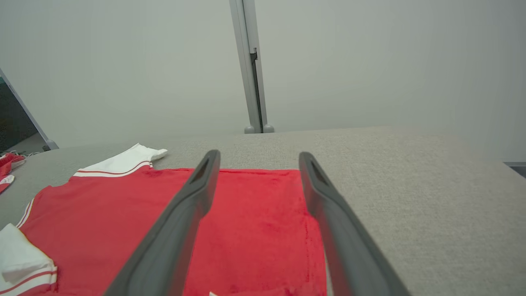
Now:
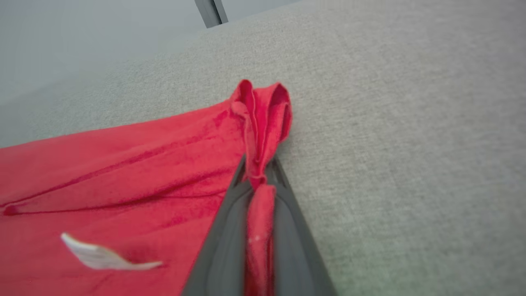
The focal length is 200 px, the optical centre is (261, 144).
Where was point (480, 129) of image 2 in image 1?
[424, 249]
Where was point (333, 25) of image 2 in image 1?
[349, 162]
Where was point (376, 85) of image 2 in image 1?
[372, 211]
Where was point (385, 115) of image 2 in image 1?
[375, 231]
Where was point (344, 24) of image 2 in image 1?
[356, 163]
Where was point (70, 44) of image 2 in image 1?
[144, 110]
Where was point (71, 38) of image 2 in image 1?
[147, 106]
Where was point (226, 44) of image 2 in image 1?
[280, 157]
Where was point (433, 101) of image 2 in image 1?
[402, 228]
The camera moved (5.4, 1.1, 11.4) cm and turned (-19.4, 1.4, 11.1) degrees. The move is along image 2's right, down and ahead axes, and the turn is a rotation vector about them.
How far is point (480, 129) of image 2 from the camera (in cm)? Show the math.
Match in image 1: (424, 249)
Lens distortion: too large to triangulate
Estimated depth ≈ 9.6 cm
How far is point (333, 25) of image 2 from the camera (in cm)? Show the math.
Match in image 1: (349, 162)
Lens distortion: small
With the camera's turn undone = (349, 162) rotated by (19.4, -1.4, -11.1) degrees = (342, 76)
Parallax in y = 76 − 25 = 51 px
Pixels from centre = 76 − 144 = -68 px
Depth = (focal length × move down − pixels from centre × move ahead) / parallax = (200 × 1.1 − (-68) × 11.4) / 51 = (220 − (-775.2)) / 51 = 995.2 / 51 = 19.5 cm
